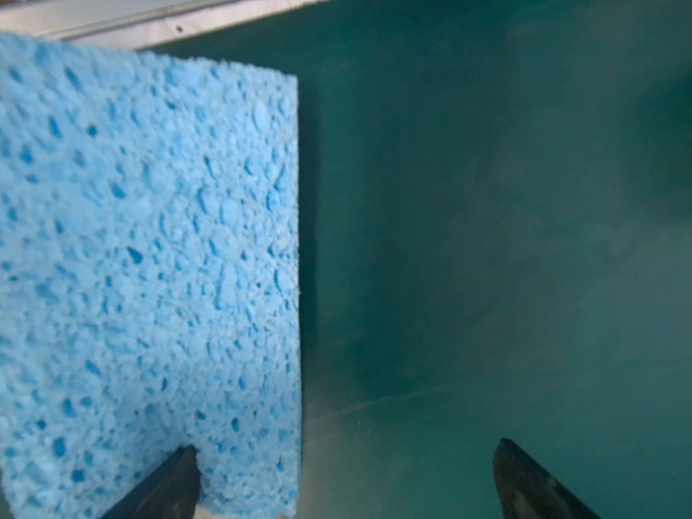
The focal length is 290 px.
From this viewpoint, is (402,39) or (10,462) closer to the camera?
(10,462)

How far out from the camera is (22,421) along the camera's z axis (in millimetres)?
67

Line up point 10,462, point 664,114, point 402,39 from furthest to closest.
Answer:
point 664,114
point 402,39
point 10,462

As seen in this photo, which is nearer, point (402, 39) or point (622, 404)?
point (402, 39)

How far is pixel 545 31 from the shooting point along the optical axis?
10.6 centimetres

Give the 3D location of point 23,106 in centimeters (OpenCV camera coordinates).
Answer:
(-7.3, -3.2, 7.0)

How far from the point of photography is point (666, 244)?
126mm

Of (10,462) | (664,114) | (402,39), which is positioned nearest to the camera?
(10,462)

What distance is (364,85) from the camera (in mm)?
95

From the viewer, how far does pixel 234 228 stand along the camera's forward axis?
0.257 ft

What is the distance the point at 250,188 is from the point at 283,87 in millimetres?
27

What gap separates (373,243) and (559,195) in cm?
7.7

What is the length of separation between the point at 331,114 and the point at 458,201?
0.169 feet

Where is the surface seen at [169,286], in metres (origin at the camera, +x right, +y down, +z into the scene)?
(-0.046, 0.007, 0.075)

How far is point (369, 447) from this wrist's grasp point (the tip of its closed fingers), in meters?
0.021

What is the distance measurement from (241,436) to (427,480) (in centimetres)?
7.9

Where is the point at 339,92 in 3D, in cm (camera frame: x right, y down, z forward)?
(-0.2, -4.7, 9.4)

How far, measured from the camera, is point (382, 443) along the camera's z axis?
0.107m

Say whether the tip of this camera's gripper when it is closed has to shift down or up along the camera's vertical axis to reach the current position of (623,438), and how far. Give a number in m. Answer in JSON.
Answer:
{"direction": "down", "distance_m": 0.023}

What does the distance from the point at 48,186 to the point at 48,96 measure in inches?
0.76

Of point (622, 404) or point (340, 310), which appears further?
point (622, 404)

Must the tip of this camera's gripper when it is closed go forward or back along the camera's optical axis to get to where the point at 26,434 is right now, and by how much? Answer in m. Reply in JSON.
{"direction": "back", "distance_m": 0.023}

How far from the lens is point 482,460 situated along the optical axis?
0.117 metres

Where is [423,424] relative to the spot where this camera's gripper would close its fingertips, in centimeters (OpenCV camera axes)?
(3.1, 0.2, 2.0)

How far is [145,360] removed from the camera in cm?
7.5

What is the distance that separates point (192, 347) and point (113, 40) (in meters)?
0.077

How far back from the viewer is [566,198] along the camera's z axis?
11.4 cm
